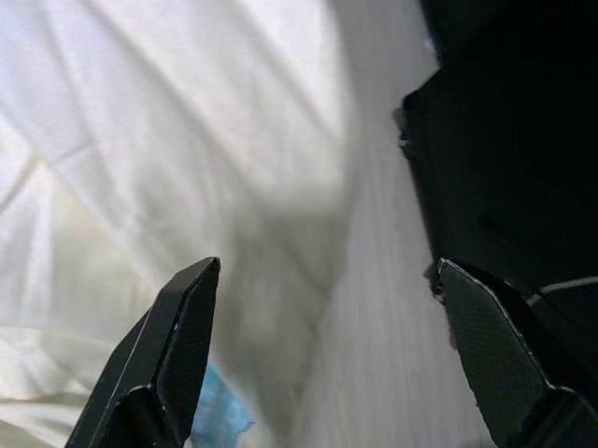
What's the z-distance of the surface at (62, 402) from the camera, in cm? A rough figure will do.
Close to 13 cm.

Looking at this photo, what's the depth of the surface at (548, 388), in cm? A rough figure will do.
The depth is 6 cm.

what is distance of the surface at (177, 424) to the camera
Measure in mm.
That's 72 mm.

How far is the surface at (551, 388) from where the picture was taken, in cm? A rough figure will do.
Around 6 cm.

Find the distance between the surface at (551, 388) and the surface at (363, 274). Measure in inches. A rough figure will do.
It comes to 27 in.

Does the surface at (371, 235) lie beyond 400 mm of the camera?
yes

